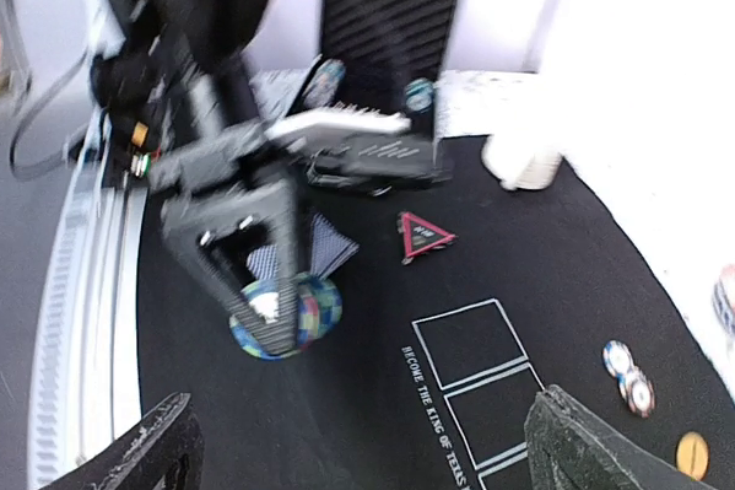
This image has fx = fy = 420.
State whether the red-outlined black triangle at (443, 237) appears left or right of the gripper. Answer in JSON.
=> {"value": "right"}
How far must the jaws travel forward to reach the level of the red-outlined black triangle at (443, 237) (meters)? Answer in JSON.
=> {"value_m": 0.324}
